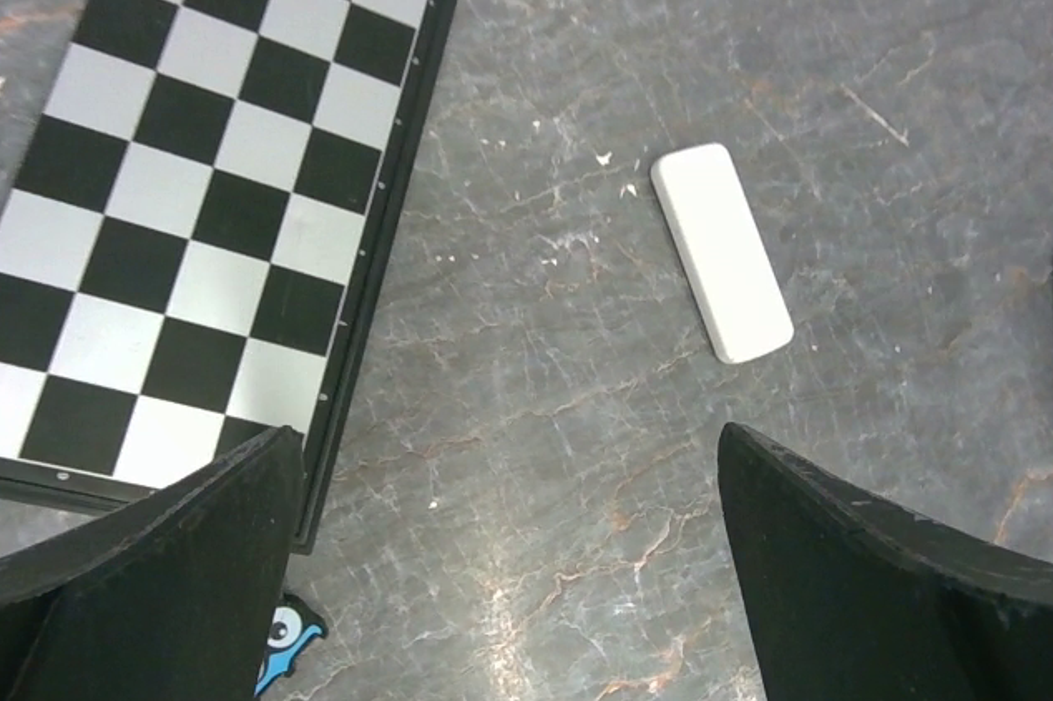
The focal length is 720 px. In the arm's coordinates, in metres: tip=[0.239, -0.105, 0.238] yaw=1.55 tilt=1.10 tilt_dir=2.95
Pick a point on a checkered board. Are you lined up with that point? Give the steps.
Checkered board: pixel (161, 331)
Where the gripper would land, going straight down: (365, 474)
Error right in the image ≈ -0.093 m
Error up in the image ≈ 0.059 m
Image right, in the arm's axes = (cos(yaw), sin(yaw)) = (cos(1.55), sin(1.55)) = (0.021, 1.000)
Image up, in the arm's axes = (-sin(yaw), cos(yaw)) = (-1.000, 0.021)
Move = error right × image right + error up × image up = -0.093 × (0.021, 1.000) + 0.059 × (-1.000, 0.021) = (-0.061, -0.092) m
Target = tip + move = (0.239, -0.105) + (-0.061, -0.092) = (0.178, -0.197) m
Length of the move = √((-0.061)² + (-0.092)²) = 0.110 m
Lined up (within 0.02 m)? 0.110 ≥ 0.02, so no
